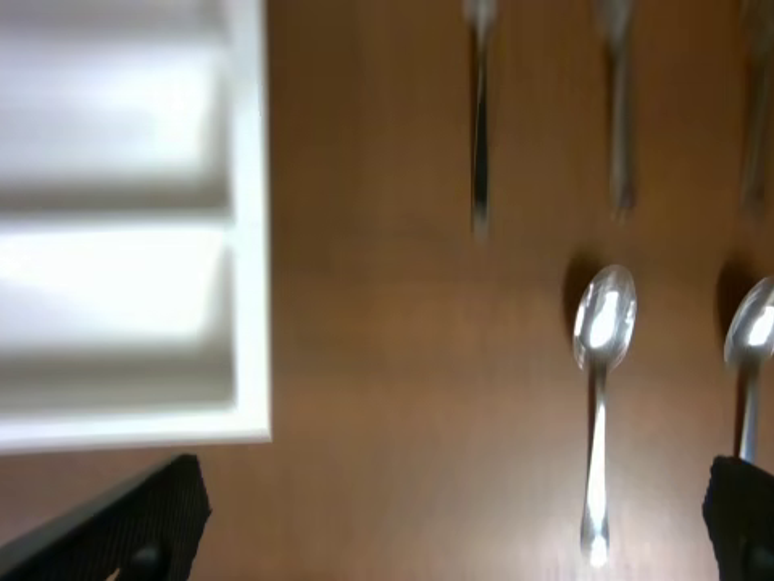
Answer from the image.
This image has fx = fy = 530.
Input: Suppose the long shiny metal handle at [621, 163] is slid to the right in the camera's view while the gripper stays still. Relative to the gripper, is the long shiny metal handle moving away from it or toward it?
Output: Away from it.
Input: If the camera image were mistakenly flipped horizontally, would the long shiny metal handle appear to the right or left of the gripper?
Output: Left.
